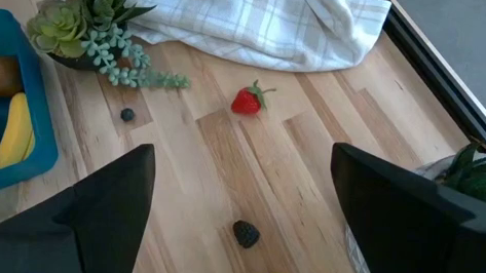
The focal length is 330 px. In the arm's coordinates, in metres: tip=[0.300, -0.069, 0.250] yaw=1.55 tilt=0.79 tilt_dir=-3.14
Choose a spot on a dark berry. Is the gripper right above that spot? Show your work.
Dark berry: at (247, 234)
Spot straight below the gripper: (233, 224)
Gap right in the image ≈ 0.013 m
Gap up in the image ≈ -0.010 m
Image right, in the arm's axes = (cos(yaw), sin(yaw)) = (cos(1.55), sin(1.55)) = (0.021, 1.000)
Image up, in the arm's axes = (-sin(yaw), cos(yaw)) = (-1.000, 0.021)
Move = gap right × image right + gap up × image up = 0.013 × (0.021, 1.000) + (-0.010) × (-1.000, 0.021) = (0.010, 0.013) m
New position = tip + move = (0.300, -0.069) + (0.010, 0.013) = (0.310, -0.056) m
Length of the move = √(0.010² + 0.013²) = 0.016 m
Lined up (within 0.02 m)? 0.016 < 0.02, so yes
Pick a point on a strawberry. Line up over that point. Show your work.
Strawberry: at (249, 100)
Spot straight below the gripper: (233, 224)
Gap right in the image ≈ 0.019 m
Gap up in the image ≈ 0.130 m
Image right, in the arm's axes = (cos(yaw), sin(yaw)) = (cos(1.55), sin(1.55)) = (0.021, 1.000)
Image up, in the arm's axes = (-sin(yaw), cos(yaw)) = (-1.000, 0.021)
Move = gap right × image right + gap up × image up = 0.019 × (0.021, 1.000) + 0.130 × (-1.000, 0.021) = (-0.130, 0.022) m
New position = tip + move = (0.300, -0.069) + (-0.130, 0.022) = (0.170, -0.047) m
Length of the move = √((-0.130)² + 0.022²) = 0.132 m
Already lined up (within 0.02 m)? 0.132 ≥ 0.02, so no
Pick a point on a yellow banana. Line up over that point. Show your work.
Yellow banana: at (16, 145)
Spot straight below the gripper: (233, 224)
Gap right in the image ≈ -0.226 m
Gap up in the image ≈ 0.075 m
Image right, in the arm's axes = (cos(yaw), sin(yaw)) = (cos(1.55), sin(1.55)) = (0.021, 1.000)
Image up, in the arm's axes = (-sin(yaw), cos(yaw)) = (-1.000, 0.021)
Move = gap right × image right + gap up × image up = -0.226 × (0.021, 1.000) + 0.075 × (-1.000, 0.021) = (-0.080, -0.224) m
New position = tip + move = (0.300, -0.069) + (-0.080, -0.224) = (0.220, -0.293) m
Length of the move = √((-0.080)² + (-0.224)²) = 0.238 m
Already lined up (within 0.02 m)? 0.238 ≥ 0.02, so no
